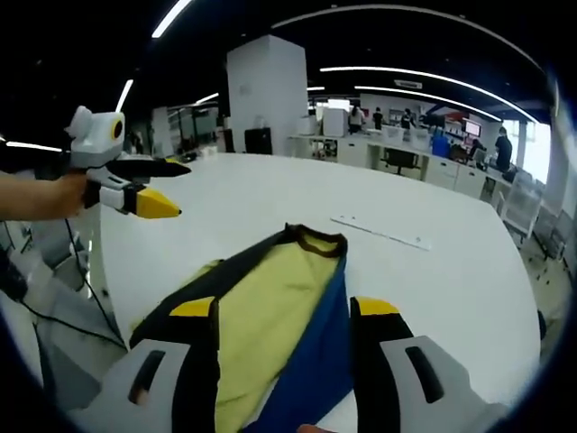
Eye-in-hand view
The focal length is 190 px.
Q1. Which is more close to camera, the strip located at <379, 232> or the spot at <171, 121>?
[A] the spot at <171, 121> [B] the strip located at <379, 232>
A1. [B]

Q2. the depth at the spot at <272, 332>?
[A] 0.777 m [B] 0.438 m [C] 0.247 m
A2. [C]

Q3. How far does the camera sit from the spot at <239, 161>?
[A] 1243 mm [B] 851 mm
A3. [A]

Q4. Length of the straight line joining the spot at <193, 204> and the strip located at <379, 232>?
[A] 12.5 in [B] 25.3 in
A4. [B]

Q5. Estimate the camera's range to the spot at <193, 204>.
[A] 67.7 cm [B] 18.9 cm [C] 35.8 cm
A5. [A]

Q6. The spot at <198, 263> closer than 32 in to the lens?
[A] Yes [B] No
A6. [A]

